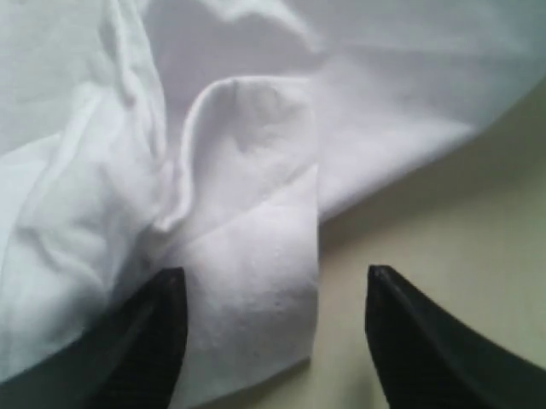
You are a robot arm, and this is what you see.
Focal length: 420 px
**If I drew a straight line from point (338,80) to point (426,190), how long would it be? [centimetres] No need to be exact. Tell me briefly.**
approx 5 centimetres

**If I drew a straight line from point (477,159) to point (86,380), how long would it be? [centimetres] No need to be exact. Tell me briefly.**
approx 13 centimetres

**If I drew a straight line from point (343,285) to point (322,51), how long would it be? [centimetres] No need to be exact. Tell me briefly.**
approx 8 centimetres

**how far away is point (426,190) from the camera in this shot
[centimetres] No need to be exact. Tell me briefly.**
14 centimetres, roughly.

